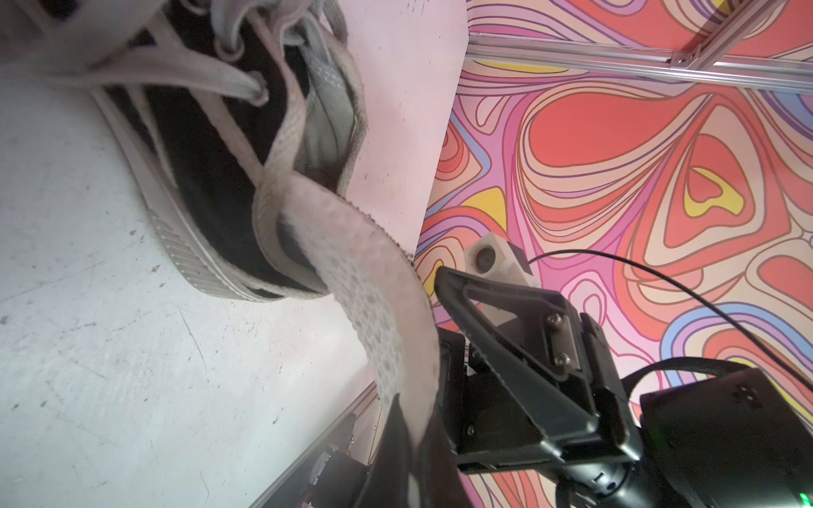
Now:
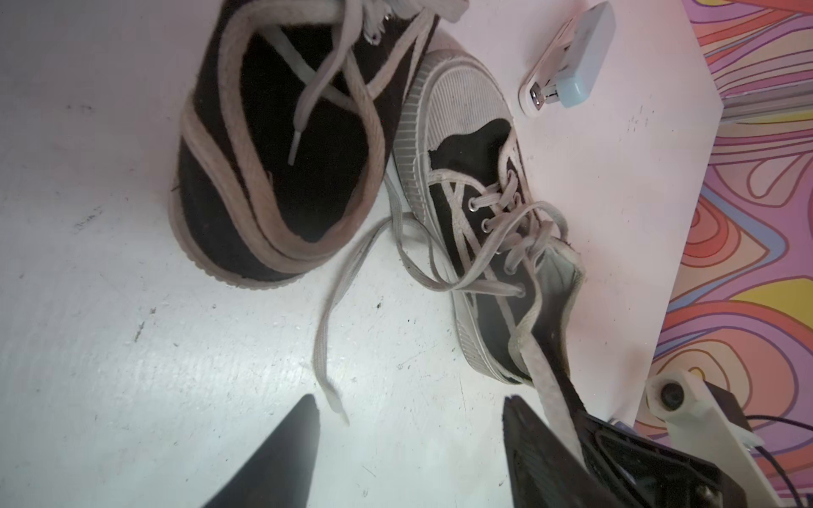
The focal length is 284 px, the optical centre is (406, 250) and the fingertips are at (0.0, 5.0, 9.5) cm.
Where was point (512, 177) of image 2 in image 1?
out of view
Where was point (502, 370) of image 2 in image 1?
[247, 280]
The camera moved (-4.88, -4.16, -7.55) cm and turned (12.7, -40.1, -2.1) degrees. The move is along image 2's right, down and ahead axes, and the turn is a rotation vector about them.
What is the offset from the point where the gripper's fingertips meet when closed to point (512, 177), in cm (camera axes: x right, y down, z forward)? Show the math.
In image 1: out of view, so can't triangulate
Depth: about 20.9 cm
Right of the camera: about 7.8 cm
Down from the camera: about -5.0 cm
Offset = (right, down, depth) - fingertips = (7.8, -5.0, 20.9) - (0.0, 5.0, 9.5) = (7.8, -10.0, 11.4) cm
Would the fingertips close on that exact spot? no
